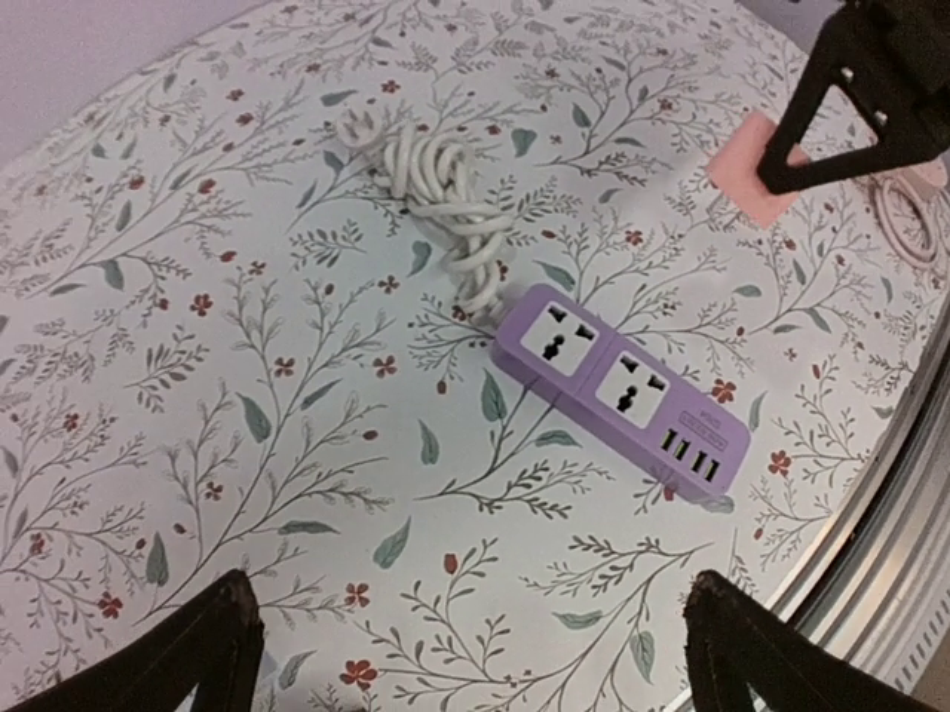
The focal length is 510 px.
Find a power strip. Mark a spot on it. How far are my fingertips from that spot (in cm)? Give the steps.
Where the fingertips would meet: at (472, 609), depth ≈ 9.3 cm
Power strip: at (552, 347), depth ≈ 27.4 cm
Forward = object depth − fingertip depth = 27.4 − 9.3 = 18.1 cm
Right of the fingertips ≈ 4.5 cm
Down from the fingertips ≈ -5.3 cm
Straight-line distance = √(forward² + right² + down²) = √(18.1² + 4.5² + (-5.3)²) = 19.4 cm
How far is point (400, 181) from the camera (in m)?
0.31
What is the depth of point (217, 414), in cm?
28.1
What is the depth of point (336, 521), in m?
0.26
